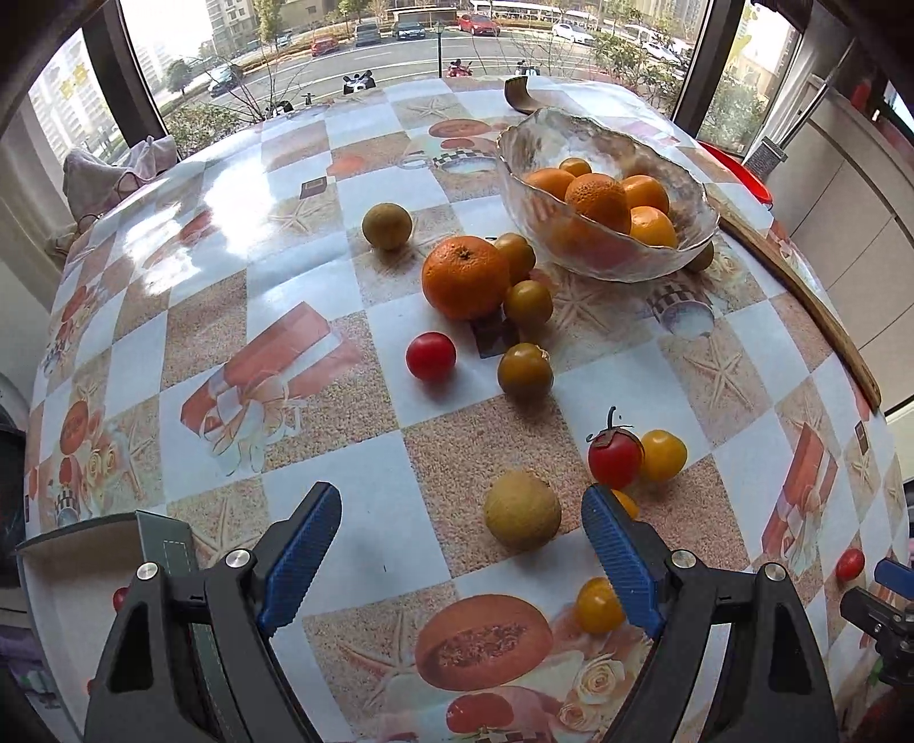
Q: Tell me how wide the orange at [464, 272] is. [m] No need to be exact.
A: Approximately 0.04m
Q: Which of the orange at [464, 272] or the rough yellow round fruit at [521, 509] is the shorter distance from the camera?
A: The rough yellow round fruit
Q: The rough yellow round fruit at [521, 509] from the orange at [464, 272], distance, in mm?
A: Approximately 93mm
